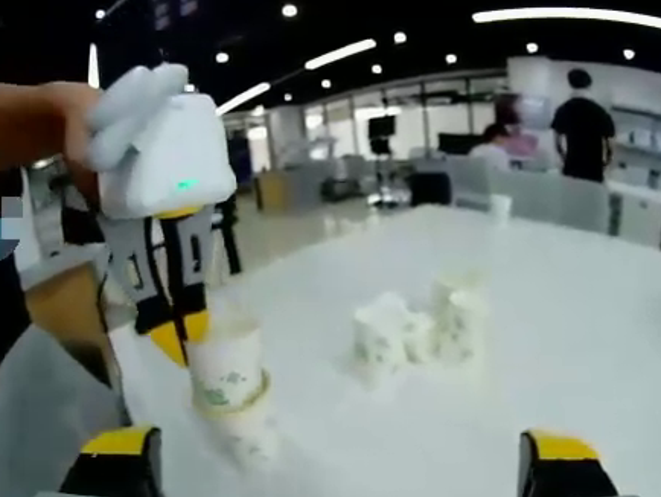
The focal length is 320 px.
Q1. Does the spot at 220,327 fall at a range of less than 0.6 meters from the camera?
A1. yes

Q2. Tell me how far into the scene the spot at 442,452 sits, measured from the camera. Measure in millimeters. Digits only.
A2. 252

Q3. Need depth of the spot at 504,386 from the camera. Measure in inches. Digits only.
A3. 12.7

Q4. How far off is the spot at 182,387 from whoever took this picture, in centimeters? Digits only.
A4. 38.4

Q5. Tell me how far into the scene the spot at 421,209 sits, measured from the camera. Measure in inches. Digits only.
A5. 51.9

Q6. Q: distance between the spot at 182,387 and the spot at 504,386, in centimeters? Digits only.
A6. 42.4

